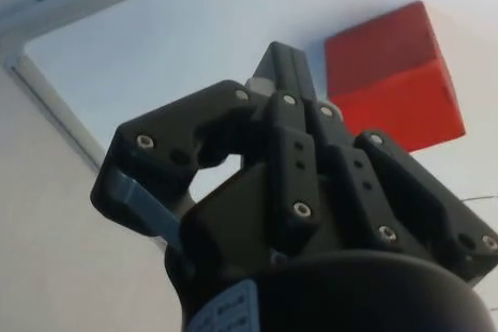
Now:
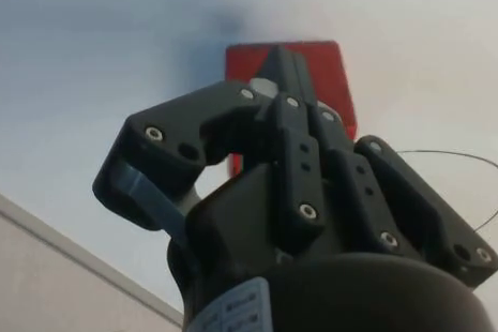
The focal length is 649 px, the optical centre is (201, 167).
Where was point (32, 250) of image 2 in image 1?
[153, 263]
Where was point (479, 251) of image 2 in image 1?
moved
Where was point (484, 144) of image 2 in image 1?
out of view
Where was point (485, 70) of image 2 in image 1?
out of view
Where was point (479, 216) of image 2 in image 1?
out of view
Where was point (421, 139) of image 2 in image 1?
out of view
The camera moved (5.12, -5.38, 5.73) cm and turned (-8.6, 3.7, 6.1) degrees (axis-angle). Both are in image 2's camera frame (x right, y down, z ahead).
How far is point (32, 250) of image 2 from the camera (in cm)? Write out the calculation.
Match in image 1: (153, 263)
Lens distortion: small
Corrected for the turn = (153, 263) rotated by (8.6, -3.7, -6.1) degrees = (117, 172)
Disparity in x = 117 - 32 = 85 px
Pixels from centre = 117 - 201 = -84 px
Depth = (focal length * move right - pixels from centre * move ahead) / disparity = (649 * 5.12 - (-84) * 5.73) / 85 = (3322.88 - (-481.32)) / 85 = 3804.2 / 85 = 44.8 cm
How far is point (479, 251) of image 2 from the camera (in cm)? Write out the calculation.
Match in image 1: it moved, so can't triangulate
Depth: about 16.3 cm
